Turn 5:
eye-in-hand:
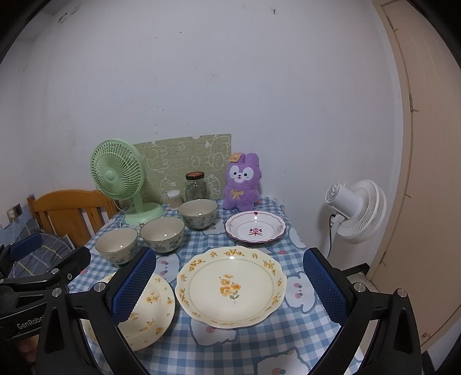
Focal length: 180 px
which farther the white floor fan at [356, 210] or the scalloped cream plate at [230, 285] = the white floor fan
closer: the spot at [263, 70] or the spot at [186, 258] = the spot at [186, 258]
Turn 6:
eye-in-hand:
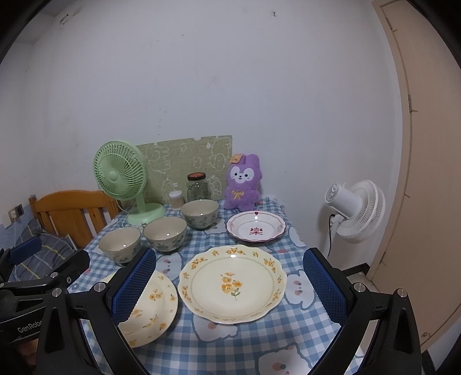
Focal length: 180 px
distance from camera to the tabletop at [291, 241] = 46.9 cm
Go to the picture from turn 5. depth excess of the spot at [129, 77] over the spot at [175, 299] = 23.8 cm
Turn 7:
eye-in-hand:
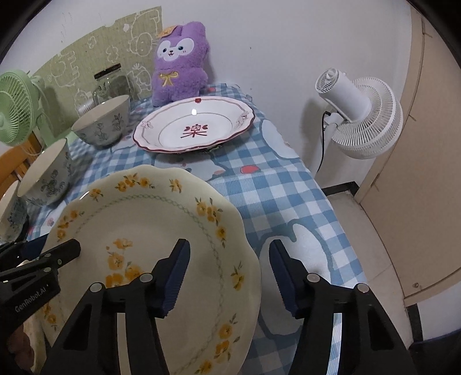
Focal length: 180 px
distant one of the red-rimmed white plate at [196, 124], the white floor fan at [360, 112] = the white floor fan
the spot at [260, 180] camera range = 18.6 cm
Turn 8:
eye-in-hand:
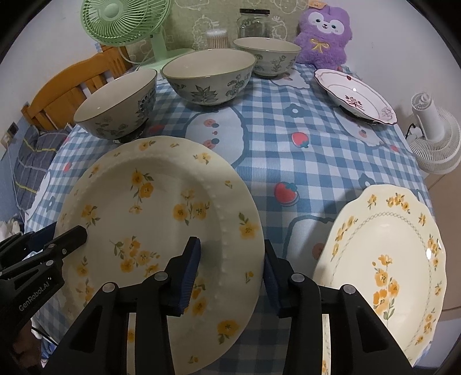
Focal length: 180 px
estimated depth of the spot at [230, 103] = 23.2 cm
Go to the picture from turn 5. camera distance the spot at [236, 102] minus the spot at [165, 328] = 41.1 cm
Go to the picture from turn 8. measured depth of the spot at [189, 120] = 21.9 cm
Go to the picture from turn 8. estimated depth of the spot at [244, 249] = 10.1 cm
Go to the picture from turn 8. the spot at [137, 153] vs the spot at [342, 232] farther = the spot at [137, 153]
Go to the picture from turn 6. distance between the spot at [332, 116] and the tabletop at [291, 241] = 61.7 cm
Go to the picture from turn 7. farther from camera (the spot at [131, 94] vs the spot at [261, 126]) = the spot at [131, 94]
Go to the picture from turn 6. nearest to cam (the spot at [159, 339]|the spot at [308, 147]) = the spot at [159, 339]
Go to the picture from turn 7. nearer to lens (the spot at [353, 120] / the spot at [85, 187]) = the spot at [85, 187]
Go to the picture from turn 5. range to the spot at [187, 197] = 65.1 cm
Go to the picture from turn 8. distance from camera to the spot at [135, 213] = 14.4 cm
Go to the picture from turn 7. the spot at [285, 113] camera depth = 55.1 cm
